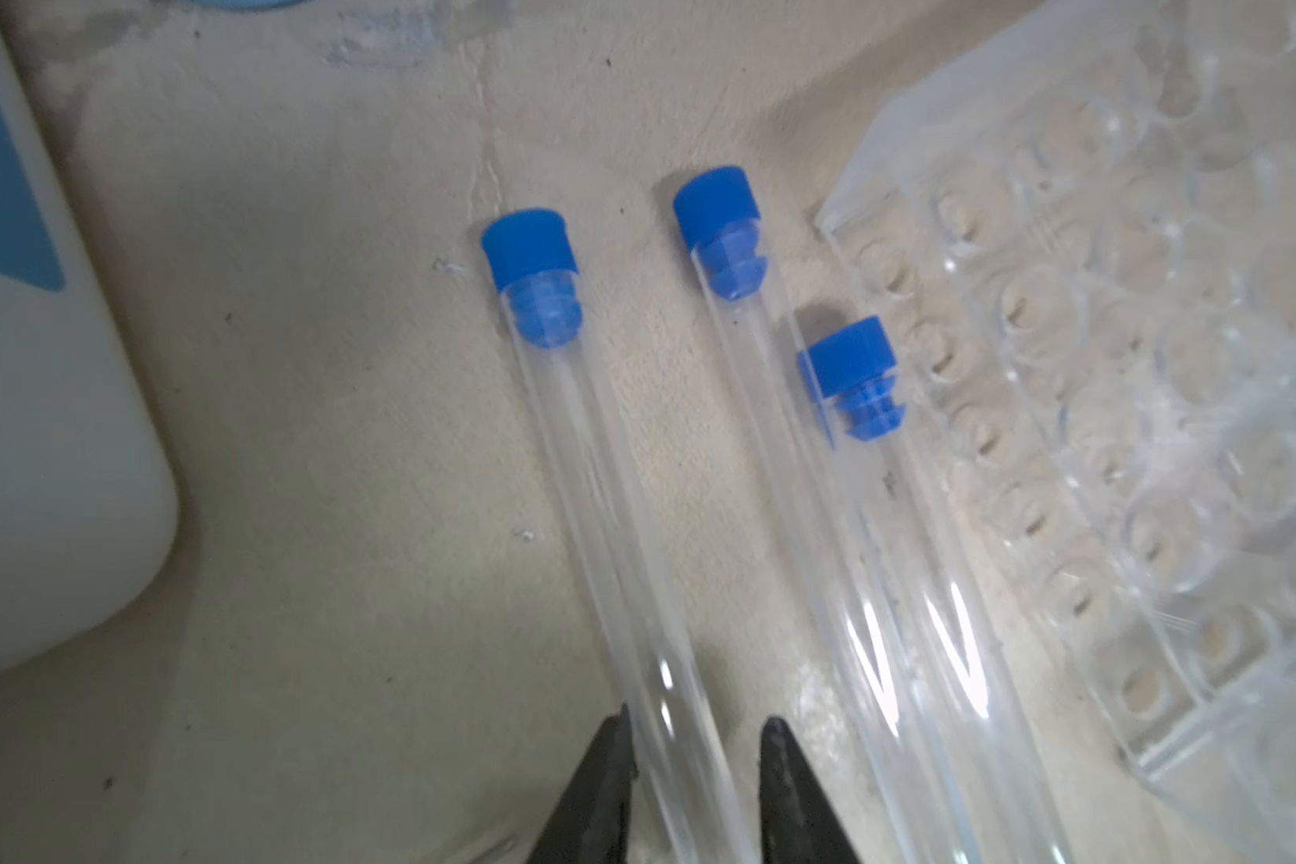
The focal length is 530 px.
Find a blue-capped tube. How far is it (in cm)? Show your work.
Position in the image: (526, 243)
Edges: (588, 587), (665, 564)
Size in the image = √((665 − 588)² + (587 − 564)²) = 80 px
True size ≈ 1.6 cm
Distance from the camera = focal length × true size ÷ size in the image = 530 × 1.6 ÷ 80 = 10.6 cm
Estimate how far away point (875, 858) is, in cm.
10.9
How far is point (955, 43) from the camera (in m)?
0.12
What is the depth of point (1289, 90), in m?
0.12
